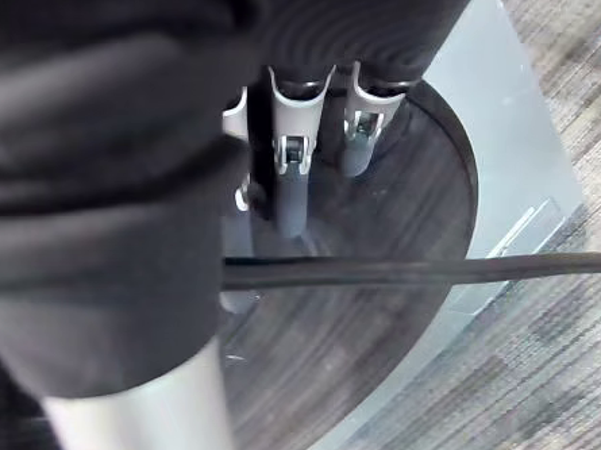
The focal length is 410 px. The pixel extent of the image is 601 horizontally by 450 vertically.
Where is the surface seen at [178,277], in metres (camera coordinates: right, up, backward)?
(-0.017, -0.007, -0.057)

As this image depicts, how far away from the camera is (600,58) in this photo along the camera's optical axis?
485 mm

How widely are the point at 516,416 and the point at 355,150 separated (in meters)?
0.50

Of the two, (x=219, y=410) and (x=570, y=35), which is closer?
(x=219, y=410)

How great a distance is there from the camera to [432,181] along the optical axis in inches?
7.72

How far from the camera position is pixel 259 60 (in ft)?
0.21

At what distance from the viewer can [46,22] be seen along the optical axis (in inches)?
1.41

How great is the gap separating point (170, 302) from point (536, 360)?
53.8 cm

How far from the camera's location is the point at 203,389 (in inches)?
2.64

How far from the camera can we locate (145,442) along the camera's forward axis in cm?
6.2

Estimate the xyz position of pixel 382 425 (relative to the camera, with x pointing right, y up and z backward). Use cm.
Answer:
(11.6, -28.2, -58.9)

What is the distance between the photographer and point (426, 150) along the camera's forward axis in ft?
0.58

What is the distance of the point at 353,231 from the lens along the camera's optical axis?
7.31 inches

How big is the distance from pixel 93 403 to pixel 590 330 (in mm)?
539

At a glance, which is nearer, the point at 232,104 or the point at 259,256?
the point at 232,104

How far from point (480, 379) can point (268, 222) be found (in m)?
0.48

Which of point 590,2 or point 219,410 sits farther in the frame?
point 590,2

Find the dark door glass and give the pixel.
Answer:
(399, 235)
